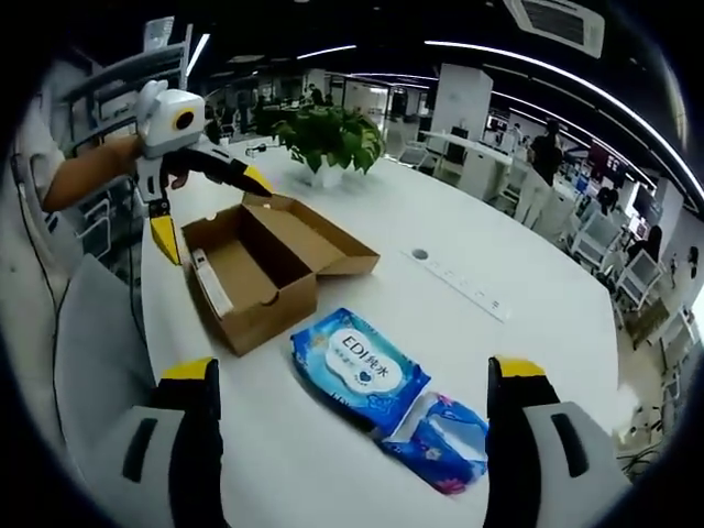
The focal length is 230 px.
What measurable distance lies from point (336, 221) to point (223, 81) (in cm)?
672.0

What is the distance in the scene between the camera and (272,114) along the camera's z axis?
273.1 cm

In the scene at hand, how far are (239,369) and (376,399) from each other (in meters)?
0.20

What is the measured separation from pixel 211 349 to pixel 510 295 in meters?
0.61

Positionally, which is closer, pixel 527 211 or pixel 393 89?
pixel 527 211

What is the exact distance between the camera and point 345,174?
3.010 ft

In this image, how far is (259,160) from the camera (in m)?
1.05

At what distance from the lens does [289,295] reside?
30.9 centimetres

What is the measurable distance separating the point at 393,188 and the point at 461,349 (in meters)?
0.66

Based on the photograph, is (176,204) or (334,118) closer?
(334,118)

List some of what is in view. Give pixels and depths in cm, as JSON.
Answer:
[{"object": "blue wipes pack", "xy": [360, 366], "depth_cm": 27.0}, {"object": "white bench", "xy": [495, 242], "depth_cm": 62.0}, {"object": "shoe box", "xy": [264, 275], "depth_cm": 42.8}, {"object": "blue floral tissue pack", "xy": [449, 438], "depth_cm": 18.3}, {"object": "potted plant", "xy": [327, 134], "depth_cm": 62.3}]

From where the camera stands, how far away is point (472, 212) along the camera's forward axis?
2.510 feet

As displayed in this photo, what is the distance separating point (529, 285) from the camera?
1.564 ft

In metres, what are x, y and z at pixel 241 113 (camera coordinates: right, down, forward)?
(-2.677, -3.506, 4.282)

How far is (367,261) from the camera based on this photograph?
1.337 feet

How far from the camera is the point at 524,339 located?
351mm

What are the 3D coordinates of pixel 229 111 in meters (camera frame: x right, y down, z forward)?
(-3.019, -3.621, 4.209)

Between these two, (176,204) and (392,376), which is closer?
(392,376)
